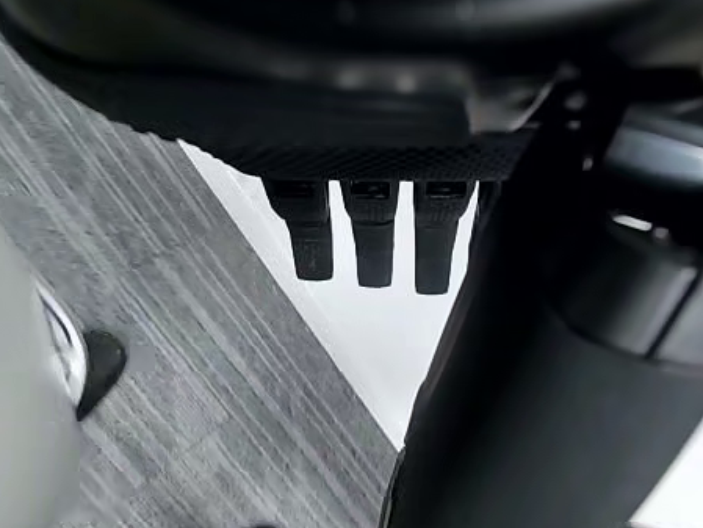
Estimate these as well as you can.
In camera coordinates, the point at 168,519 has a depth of 56 centimeters.
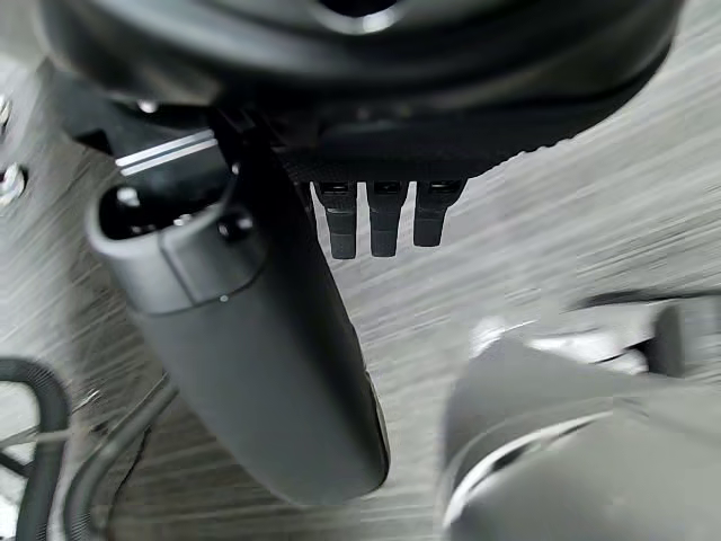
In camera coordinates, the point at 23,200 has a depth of 139 centimeters.
